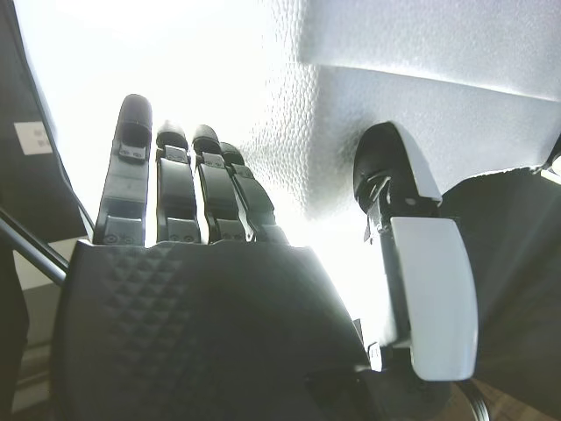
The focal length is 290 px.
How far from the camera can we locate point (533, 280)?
0.811 m

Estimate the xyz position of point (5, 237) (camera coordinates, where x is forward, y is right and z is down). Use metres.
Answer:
(0.366, -0.369, 0.008)

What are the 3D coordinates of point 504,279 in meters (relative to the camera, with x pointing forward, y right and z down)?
(0.850, 0.637, 0.143)

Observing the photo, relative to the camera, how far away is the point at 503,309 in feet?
2.890

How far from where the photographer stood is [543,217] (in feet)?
2.459

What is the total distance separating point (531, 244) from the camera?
30.86 inches

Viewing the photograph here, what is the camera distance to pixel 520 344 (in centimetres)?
88.4

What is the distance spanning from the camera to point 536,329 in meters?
0.848

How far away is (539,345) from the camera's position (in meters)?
0.853

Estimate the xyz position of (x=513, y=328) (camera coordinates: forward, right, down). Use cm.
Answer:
(88.3, 69.4, 30.2)

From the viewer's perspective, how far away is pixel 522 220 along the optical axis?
776 millimetres

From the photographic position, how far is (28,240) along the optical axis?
372mm
